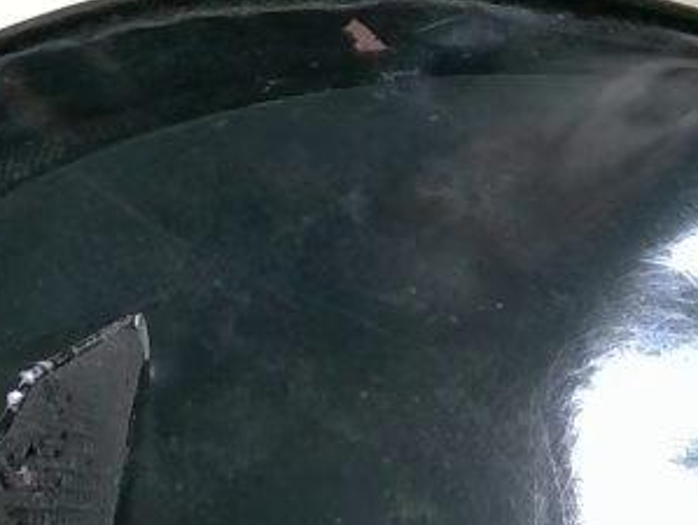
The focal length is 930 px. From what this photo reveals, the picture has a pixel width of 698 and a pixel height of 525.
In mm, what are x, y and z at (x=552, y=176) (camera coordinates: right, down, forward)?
(27, -12, 124)

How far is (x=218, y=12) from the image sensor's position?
134mm

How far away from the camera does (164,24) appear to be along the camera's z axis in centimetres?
13.3

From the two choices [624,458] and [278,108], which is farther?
[278,108]

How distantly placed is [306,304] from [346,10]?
48 millimetres

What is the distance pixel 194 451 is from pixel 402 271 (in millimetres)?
35

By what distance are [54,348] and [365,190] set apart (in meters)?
0.05

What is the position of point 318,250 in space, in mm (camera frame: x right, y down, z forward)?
(-4, -1, 121)

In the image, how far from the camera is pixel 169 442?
0.10 metres

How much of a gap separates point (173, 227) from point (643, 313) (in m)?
0.06

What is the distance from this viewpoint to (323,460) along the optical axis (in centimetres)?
10.2

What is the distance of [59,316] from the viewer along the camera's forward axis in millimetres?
116

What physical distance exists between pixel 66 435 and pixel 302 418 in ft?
0.10

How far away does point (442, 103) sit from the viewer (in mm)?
133

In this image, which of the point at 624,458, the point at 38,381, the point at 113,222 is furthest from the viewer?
the point at 113,222

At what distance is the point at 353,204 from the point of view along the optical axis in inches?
4.93

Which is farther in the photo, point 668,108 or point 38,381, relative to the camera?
point 668,108

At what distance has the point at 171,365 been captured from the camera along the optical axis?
0.364 ft

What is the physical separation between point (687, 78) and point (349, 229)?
0.172 feet

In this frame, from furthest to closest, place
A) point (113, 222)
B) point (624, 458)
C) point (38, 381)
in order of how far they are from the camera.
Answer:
point (113, 222), point (624, 458), point (38, 381)

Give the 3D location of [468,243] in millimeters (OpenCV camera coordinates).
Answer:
(15, -2, 120)

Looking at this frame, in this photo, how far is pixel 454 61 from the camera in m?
0.14

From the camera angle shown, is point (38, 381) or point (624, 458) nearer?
point (38, 381)
